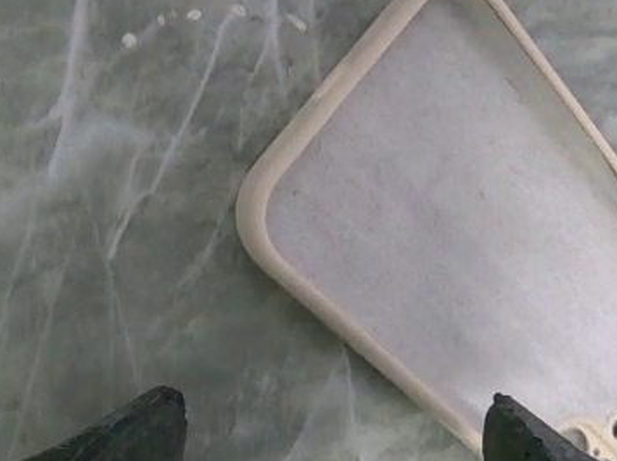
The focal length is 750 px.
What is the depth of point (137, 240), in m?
0.145
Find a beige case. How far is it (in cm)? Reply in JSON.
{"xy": [448, 216], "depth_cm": 17.5}
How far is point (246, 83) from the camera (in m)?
0.148
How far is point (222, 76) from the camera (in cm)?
14.6
